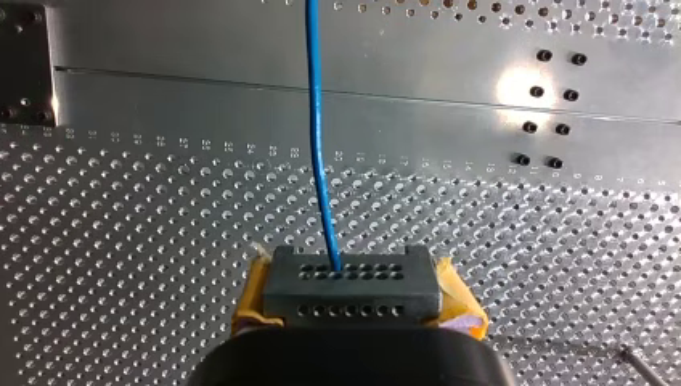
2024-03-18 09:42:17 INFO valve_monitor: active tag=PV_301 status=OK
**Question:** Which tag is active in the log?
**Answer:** PV_301

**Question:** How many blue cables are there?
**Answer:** There is one blue cable.

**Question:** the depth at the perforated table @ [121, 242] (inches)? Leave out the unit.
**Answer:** 18.3

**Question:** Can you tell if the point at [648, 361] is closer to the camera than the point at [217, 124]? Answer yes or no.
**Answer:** no

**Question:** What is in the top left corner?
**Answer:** It is a dark plate with holes in it.

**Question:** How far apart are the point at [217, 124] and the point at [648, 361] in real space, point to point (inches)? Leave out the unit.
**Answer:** 19.6

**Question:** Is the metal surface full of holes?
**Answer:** Yes, the metal surface is covered in holes.

